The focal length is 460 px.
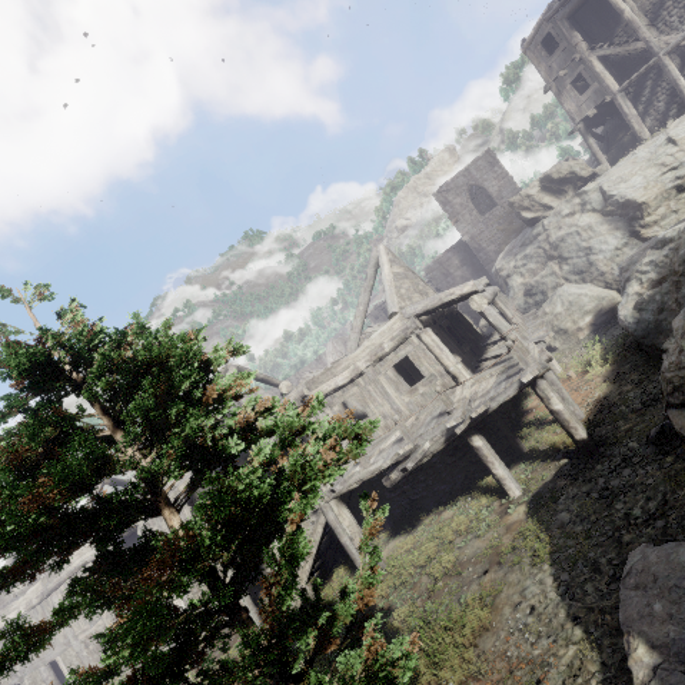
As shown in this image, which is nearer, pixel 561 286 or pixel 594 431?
pixel 594 431

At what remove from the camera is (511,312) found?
17490 millimetres

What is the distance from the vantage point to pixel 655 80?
2201 centimetres

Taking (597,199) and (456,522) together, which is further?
(597,199)

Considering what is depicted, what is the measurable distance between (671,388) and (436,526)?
857 cm

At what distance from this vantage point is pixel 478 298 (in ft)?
45.1

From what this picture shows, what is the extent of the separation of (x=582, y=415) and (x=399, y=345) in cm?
577

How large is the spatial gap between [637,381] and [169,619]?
1255 cm

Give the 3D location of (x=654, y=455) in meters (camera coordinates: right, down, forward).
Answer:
(6.40, 2.30, 8.98)

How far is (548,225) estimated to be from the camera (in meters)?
22.3

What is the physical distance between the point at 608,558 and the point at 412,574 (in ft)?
18.3

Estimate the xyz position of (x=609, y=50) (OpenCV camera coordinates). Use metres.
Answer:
(13.54, -14.73, 21.29)

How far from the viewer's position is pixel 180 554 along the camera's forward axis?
4.54 m

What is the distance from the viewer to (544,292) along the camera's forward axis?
2285 cm

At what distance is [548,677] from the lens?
6.52 metres

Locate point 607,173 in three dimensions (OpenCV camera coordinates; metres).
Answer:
(12.26, -7.80, 19.79)

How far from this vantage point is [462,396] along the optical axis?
12745 mm

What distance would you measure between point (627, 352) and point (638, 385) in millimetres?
2971

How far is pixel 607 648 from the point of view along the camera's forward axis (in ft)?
20.3

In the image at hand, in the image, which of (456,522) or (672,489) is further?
(456,522)

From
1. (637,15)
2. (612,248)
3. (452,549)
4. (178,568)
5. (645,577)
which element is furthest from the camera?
(637,15)

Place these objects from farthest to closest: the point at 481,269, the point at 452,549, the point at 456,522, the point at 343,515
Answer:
1. the point at 481,269
2. the point at 343,515
3. the point at 456,522
4. the point at 452,549

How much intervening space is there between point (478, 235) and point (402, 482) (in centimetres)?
2801
